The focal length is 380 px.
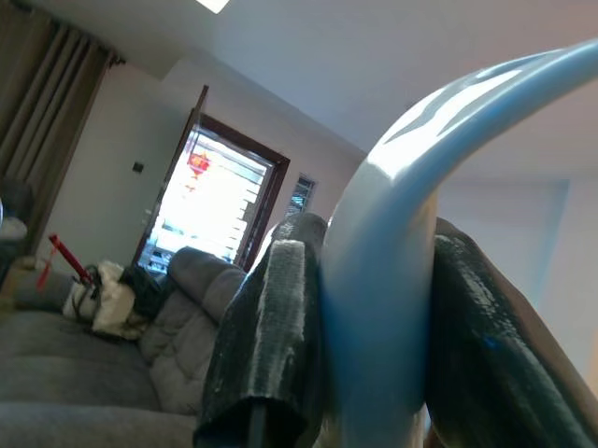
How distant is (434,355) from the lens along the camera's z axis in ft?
0.210

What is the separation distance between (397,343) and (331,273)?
0.016 m

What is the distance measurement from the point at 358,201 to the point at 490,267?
26 mm

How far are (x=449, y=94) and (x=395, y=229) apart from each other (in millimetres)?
28

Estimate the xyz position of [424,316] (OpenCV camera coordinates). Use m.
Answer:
(0.021, 0.017, 0.064)

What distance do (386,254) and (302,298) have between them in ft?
0.049

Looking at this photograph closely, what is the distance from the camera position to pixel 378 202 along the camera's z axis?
0.060m

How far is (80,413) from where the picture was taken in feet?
2.924

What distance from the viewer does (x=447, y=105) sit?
6.5 centimetres

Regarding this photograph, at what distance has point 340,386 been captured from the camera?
6.7 cm

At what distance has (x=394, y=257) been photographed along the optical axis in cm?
6.0

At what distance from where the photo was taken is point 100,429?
0.858m

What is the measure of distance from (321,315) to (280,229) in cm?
2.1

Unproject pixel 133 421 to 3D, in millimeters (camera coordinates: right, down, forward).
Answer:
(-401, 488, 906)

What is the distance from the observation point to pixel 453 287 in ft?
0.205

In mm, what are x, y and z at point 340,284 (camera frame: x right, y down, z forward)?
(7, 11, 64)

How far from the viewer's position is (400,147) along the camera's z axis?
0.063 metres

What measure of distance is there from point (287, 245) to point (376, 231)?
0.018m
